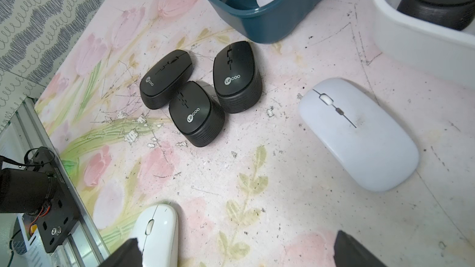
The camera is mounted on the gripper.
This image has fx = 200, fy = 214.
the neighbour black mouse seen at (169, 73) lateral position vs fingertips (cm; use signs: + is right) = -9.9
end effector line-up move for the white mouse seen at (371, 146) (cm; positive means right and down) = (11.3, -0.1)
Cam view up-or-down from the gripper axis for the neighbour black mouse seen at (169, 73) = up
